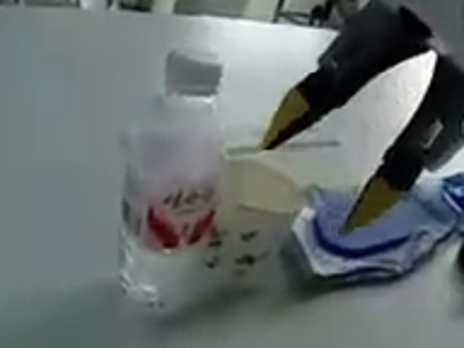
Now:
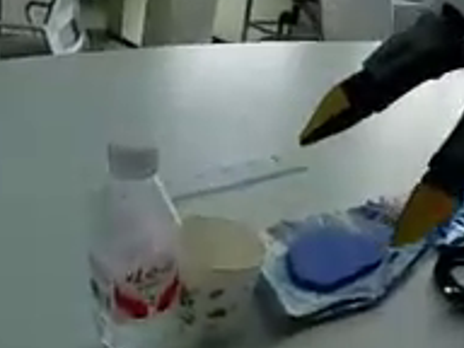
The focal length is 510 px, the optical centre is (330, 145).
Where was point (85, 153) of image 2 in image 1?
[117, 100]
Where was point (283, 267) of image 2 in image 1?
[312, 229]
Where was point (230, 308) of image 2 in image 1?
[259, 256]
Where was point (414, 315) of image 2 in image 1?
[437, 293]
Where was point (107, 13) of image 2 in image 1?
out of view
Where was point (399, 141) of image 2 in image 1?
hidden
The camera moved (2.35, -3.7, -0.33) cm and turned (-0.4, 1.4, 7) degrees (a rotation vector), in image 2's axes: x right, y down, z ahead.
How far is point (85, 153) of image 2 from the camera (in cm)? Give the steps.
Match in image 1: (117, 100)
Lens distortion: too large to triangulate
Depth ≈ 59.4 cm
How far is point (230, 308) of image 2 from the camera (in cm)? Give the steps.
Match in image 1: (259, 256)
Lens distortion: too large to triangulate
Depth ≈ 35.1 cm
